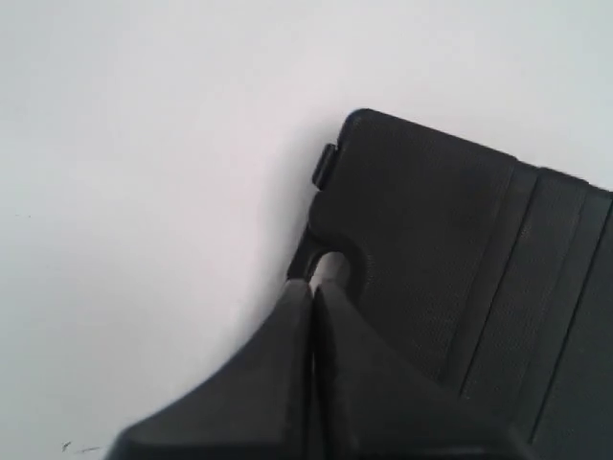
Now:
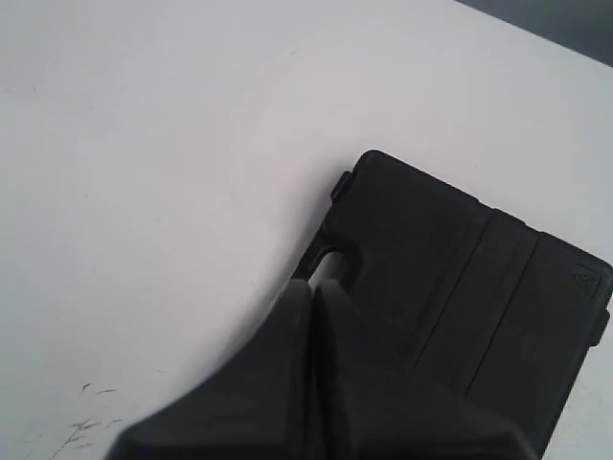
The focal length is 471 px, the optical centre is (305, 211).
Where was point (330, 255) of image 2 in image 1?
[328, 256]
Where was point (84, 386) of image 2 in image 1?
[65, 445]
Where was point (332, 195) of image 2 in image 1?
[315, 180]
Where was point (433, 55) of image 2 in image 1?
out of view
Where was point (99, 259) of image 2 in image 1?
[53, 294]
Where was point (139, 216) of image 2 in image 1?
[91, 235]
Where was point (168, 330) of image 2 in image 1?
[145, 371]
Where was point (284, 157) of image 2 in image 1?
[255, 133]
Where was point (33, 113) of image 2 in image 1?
out of view
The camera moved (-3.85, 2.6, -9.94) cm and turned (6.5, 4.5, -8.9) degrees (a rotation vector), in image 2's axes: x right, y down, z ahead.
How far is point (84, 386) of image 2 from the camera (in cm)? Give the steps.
Match in image 1: (65, 445)
Lens distortion: small
With the camera's turn undone = (65, 445) rotated by (-6.5, -4.5, 8.9) degrees = (-43, 481)
Parallax in x = -43 - 84 = -127 px
Pixels from centre = -43 - 305 = -348 px
Depth = (focal length * move right - pixels from centre * move ahead) / parallax = (471 * (-3.85) - (-348) * (-9.94)) / (-127) = (-1813.35 - 3459.12) / (-127) = -5272.47 / (-127) = 41.5 cm
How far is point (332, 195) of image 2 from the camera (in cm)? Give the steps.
Match in image 1: (315, 180)
Lens distortion: small
With the camera's turn undone = (315, 180) rotated by (-6.5, -4.5, 8.9) degrees = (279, 232)
Parallax in x = 279 - 332 = -53 px
Pixels from centre = 279 - 305 = -26 px
Depth = (focal length * move right - pixels from centre * move ahead) / parallax = (471 * (-3.85) - (-26) * (-9.94)) / (-53) = (-1813.35 - 258.44) / (-53) = -2071.79 / (-53) = 39.1 cm
